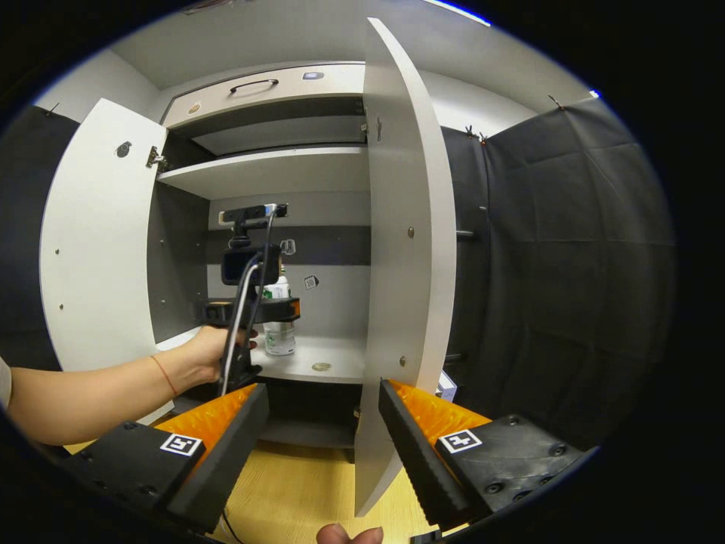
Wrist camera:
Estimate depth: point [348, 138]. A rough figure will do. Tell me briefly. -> Somewhere near 60 centimeters.
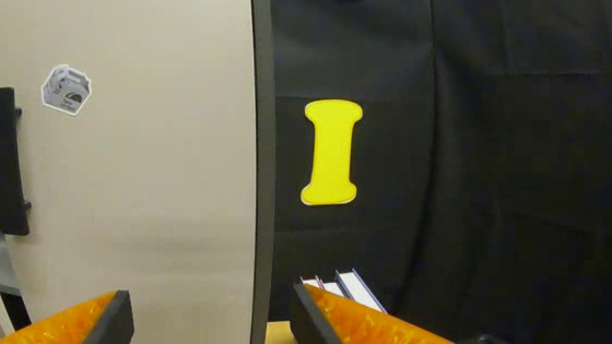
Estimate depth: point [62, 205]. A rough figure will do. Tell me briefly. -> Somewhere near 26 centimeters.
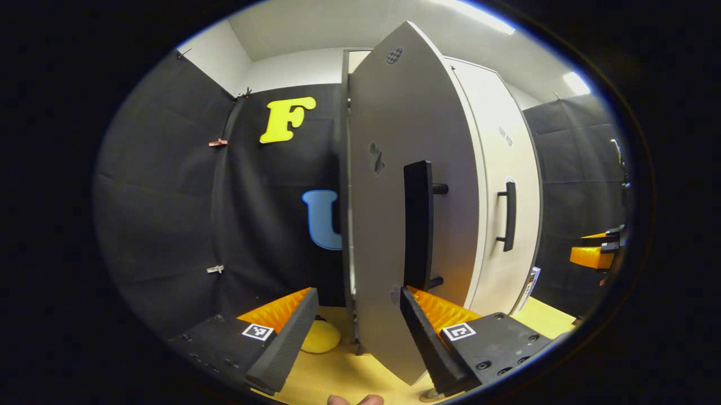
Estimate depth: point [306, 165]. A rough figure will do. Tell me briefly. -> Somewhere near 82 centimeters.
